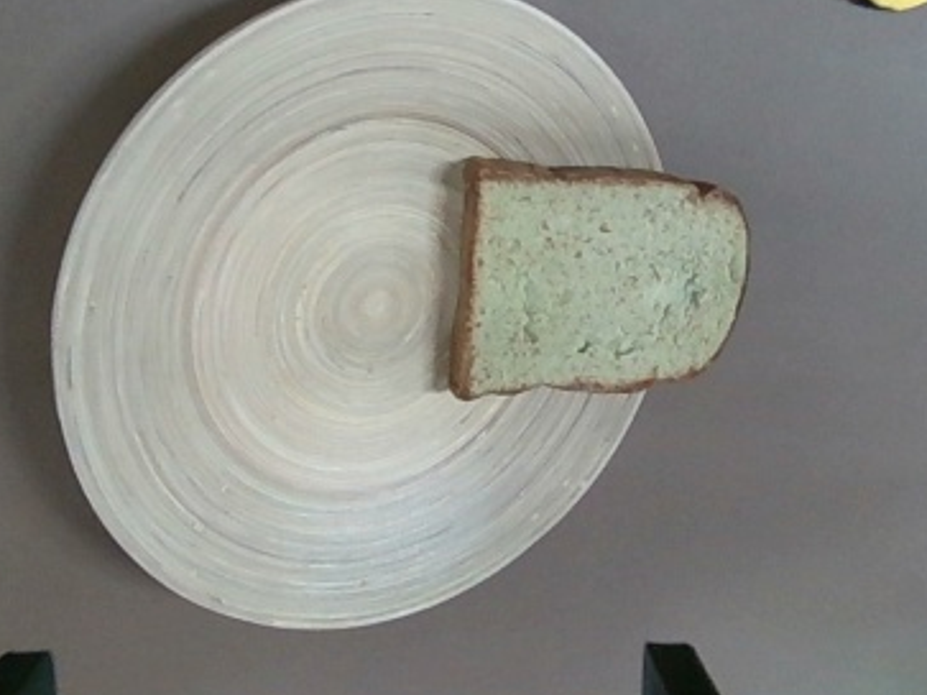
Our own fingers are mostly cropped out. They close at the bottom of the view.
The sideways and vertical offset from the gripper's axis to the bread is 10 cm right and 4 cm up.
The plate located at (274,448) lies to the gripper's left.
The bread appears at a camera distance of 47 cm.
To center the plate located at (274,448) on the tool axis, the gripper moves 6 cm left and 4 cm down.
